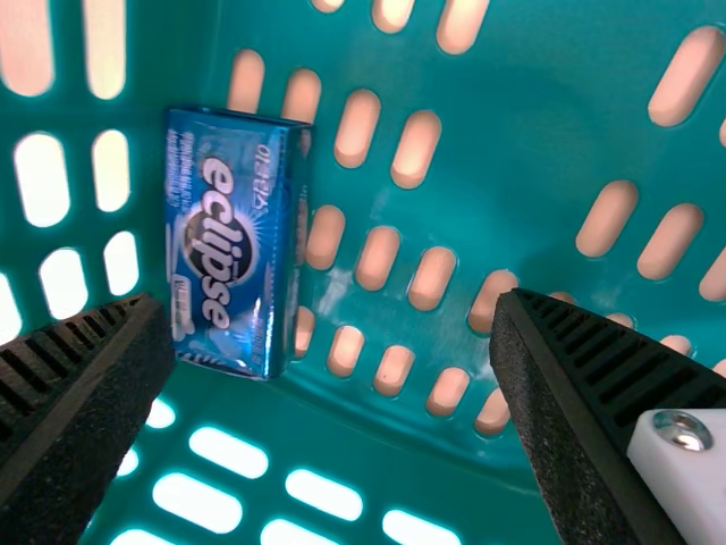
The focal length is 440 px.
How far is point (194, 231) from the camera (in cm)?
12.6
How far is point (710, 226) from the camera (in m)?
0.119
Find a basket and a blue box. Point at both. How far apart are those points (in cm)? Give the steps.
Basket: pixel (530, 144), depth ~ 12.1 cm
Blue box: pixel (235, 165), depth ~ 11.7 cm
Gap across the image ~ 8.0 cm
Depth gap = 12.1 - 11.7 = 0.4 cm
Total distance = sqrt(gap across the image**2 + depth gap**2) = sqrt(8.0**2 + 0.4**2) = 8.0 cm
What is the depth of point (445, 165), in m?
0.128
